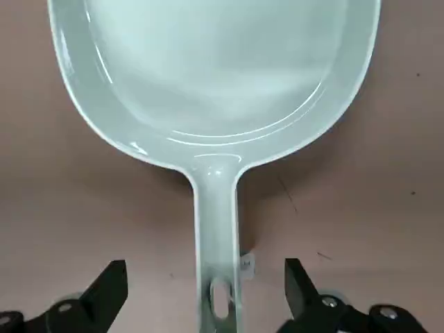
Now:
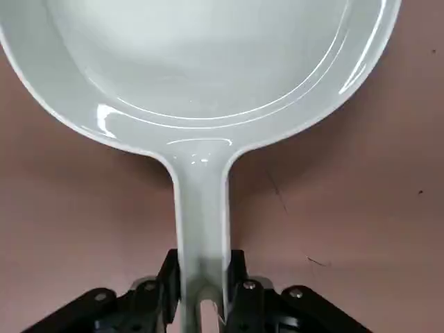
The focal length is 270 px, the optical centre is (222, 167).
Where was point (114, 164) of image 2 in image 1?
[148, 175]
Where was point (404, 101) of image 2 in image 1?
[395, 114]
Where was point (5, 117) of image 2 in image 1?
[57, 138]
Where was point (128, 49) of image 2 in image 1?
[160, 79]
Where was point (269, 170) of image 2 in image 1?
[280, 176]
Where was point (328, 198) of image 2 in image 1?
[333, 199]
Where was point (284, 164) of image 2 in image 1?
[293, 171]
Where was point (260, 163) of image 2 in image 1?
[272, 170]
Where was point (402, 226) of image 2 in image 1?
[400, 223]
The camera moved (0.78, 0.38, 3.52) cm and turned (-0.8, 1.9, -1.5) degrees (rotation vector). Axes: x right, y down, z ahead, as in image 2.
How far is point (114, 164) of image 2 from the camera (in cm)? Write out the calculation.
Same point in image 1: (148, 175)
Lens distortion: small
Corrected for the turn = (148, 175) rotated by (0.8, -1.9, 1.5) degrees = (138, 169)
Disparity in x = 138 - 114 = 24 px
Pixels from centre = 138 - 222 = -84 px
Depth = (focal length × move right - pixels from centre × move ahead) / disparity = (270 × 0.78 - (-84) × 3.52) / 24 = (210.6 - (-295.68)) / 24 = 506.28 / 24 = 21.1 cm
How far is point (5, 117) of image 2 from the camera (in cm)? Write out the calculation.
Same point in image 1: (57, 138)
Lens distortion: small
Corrected for the turn = (57, 138) rotated by (0.8, -1.9, 1.5) degrees = (45, 129)
Disparity in x = 45 - 5 = 40 px
Pixels from centre = 45 - 222 = -177 px
Depth = (focal length × move right - pixels from centre × move ahead) / disparity = (270 × 0.78 - (-177) × 3.52) / 40 = (210.6 - (-623.04)) / 40 = 833.64 / 40 = 20.8 cm
